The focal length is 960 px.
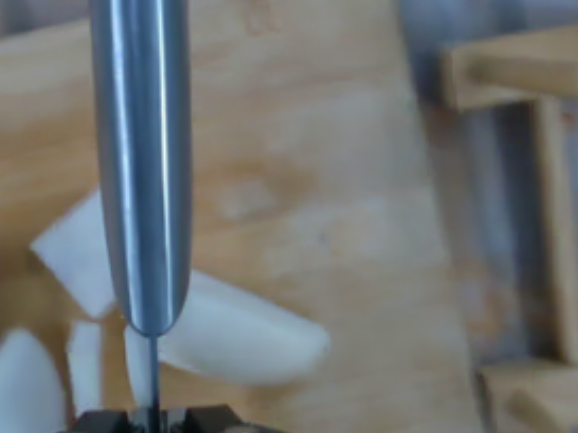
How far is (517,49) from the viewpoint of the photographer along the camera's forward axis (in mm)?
317

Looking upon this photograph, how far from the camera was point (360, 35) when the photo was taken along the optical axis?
1.018ft

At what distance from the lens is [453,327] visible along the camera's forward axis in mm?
328

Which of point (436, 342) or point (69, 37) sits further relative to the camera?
point (436, 342)

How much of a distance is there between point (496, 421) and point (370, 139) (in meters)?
0.104

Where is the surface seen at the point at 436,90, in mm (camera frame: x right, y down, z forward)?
(49, -43, 330)

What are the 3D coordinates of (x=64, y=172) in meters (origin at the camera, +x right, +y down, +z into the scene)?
(-0.074, -0.014, 0.310)

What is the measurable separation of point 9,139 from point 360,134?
115 mm

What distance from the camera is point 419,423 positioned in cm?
33.3

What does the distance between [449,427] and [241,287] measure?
8.4 cm

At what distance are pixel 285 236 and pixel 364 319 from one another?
0.038m

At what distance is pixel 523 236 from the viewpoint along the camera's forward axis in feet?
1.116

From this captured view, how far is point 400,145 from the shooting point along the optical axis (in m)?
0.317

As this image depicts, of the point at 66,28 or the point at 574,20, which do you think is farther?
the point at 574,20

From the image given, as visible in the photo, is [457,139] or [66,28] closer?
[66,28]

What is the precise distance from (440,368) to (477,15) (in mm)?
118

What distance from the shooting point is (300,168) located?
31.6 cm

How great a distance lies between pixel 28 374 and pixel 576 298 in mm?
184

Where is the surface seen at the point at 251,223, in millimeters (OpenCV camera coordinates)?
(-12, 2, 317)

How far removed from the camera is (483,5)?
32.8cm

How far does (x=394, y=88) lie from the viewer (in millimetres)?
314
